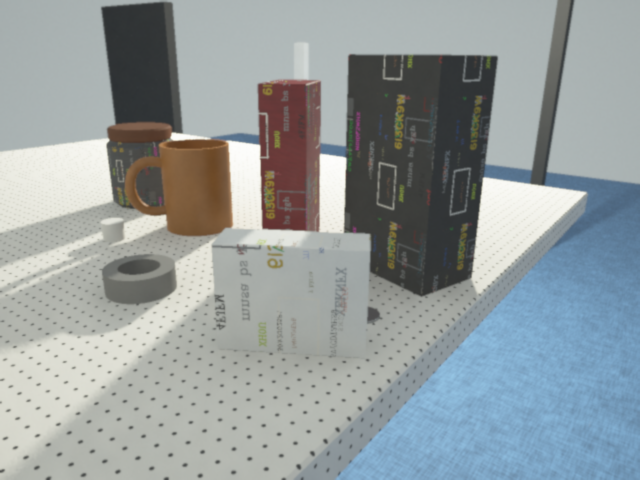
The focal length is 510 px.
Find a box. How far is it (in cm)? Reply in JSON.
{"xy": [417, 163], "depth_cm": 37.3}
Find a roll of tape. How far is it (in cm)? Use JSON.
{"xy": [140, 284], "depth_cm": 37.8}
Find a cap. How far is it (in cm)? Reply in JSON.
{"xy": [113, 230], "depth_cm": 50.4}
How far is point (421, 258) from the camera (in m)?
0.389
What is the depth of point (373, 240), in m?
0.429
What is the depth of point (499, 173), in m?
4.459
